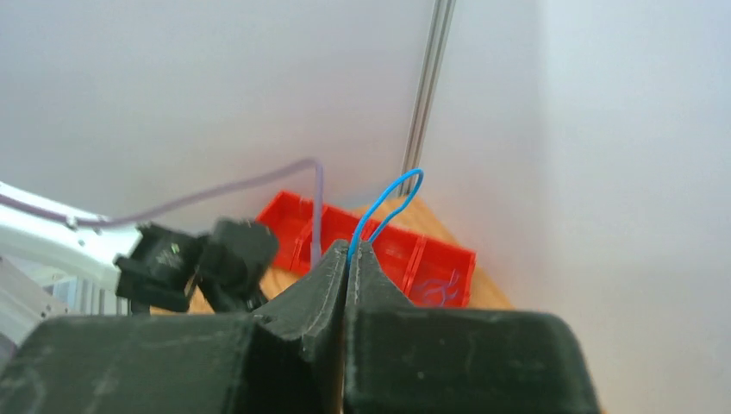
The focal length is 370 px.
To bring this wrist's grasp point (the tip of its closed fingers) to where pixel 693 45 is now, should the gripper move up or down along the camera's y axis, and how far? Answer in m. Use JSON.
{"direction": "up", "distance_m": 0.210}

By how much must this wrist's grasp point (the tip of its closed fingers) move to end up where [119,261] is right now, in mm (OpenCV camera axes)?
(-232, 38, 211)

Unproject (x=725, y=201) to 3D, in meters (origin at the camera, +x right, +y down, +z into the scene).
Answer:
(0.439, -0.004, 0.443)

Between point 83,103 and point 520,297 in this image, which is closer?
point 83,103

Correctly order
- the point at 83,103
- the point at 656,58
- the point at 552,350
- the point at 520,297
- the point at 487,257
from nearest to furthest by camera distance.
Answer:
the point at 552,350 < the point at 656,58 < the point at 83,103 < the point at 520,297 < the point at 487,257

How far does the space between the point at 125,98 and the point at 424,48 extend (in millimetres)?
615

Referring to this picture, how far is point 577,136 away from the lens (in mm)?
594

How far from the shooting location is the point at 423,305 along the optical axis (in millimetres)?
778

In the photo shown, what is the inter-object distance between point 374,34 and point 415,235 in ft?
1.439

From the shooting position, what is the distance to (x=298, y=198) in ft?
2.971

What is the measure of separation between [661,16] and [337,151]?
0.639 metres

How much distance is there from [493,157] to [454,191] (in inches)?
6.50

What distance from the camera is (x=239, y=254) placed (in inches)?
14.20

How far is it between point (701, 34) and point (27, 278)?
2.851ft

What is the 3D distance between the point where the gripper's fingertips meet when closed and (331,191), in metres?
0.848

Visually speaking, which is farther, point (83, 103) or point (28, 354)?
point (83, 103)

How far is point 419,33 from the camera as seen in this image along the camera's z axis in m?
0.809

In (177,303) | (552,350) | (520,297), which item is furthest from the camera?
(520,297)

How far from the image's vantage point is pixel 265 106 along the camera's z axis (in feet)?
2.501

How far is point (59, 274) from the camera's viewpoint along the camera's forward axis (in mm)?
753

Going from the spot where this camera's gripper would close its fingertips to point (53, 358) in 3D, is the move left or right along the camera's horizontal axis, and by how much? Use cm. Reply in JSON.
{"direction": "left", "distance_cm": 2.0}

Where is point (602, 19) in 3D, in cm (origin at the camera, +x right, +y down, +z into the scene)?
(34.6, -26.6, 52.5)

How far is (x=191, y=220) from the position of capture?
33.75 inches

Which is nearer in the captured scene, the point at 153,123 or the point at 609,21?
the point at 609,21

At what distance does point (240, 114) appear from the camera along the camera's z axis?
0.750 meters

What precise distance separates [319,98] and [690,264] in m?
0.692

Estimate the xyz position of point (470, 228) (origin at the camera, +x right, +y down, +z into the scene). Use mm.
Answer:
(261, 58, 891)
